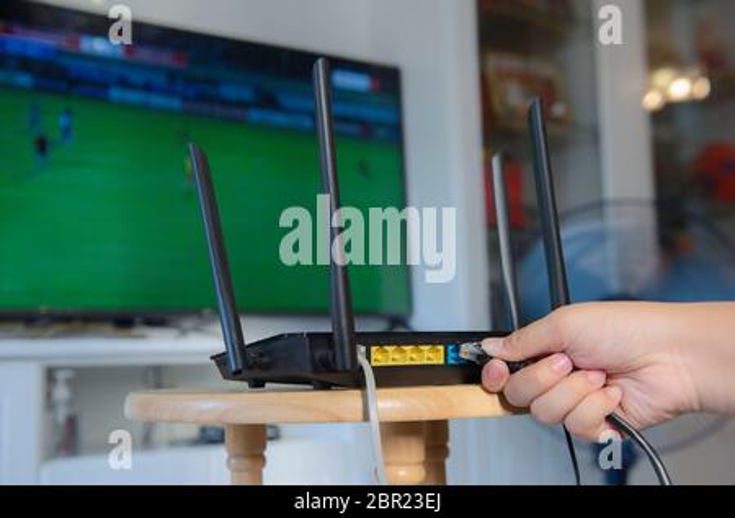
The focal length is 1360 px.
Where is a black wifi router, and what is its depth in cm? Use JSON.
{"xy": [343, 337], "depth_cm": 96.2}
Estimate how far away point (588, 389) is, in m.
1.00
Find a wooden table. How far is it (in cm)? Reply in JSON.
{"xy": [263, 409], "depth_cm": 97.9}
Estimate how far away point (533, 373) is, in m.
0.98
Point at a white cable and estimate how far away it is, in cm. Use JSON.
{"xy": [373, 417], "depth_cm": 94.1}
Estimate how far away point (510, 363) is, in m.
1.01
